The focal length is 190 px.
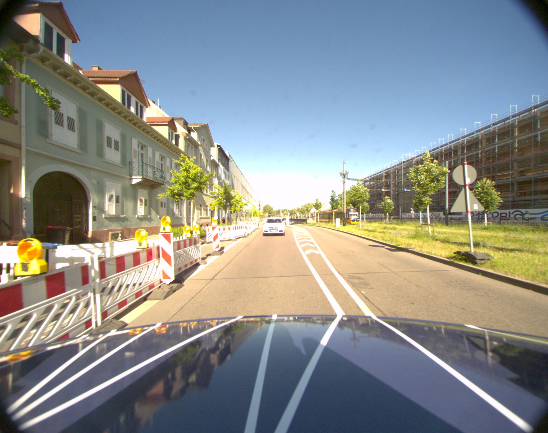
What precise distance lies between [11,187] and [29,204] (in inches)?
31.7

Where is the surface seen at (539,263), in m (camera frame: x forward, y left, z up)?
(5.70, -7.84, -1.34)

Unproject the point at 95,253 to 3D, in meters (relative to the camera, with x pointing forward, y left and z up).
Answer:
(4.21, 3.92, -0.75)

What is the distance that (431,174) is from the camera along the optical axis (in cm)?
1260

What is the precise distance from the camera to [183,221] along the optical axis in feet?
70.8

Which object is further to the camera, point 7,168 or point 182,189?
point 182,189

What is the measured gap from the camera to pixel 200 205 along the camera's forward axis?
26560 millimetres

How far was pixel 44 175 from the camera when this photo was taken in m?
8.31

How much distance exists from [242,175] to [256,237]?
54.5 meters

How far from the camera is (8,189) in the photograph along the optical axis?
7.25 metres

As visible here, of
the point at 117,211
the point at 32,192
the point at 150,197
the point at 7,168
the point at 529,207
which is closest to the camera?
the point at 7,168

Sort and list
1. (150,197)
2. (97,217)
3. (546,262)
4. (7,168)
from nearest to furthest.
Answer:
1. (546,262)
2. (7,168)
3. (97,217)
4. (150,197)

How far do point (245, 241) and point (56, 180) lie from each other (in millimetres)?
9971

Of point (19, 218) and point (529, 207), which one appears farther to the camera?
point (529, 207)

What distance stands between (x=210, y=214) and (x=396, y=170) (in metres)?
68.8

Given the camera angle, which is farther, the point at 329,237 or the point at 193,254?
the point at 329,237

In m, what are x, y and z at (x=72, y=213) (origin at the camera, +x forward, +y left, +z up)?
(9.69, 10.21, 0.25)

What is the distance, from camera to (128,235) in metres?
13.2

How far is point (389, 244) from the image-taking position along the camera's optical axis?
977cm

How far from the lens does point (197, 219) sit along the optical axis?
25.7 metres

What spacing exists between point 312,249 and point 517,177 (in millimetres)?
51961

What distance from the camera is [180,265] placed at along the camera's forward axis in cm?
542

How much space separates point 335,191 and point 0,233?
33.4 metres
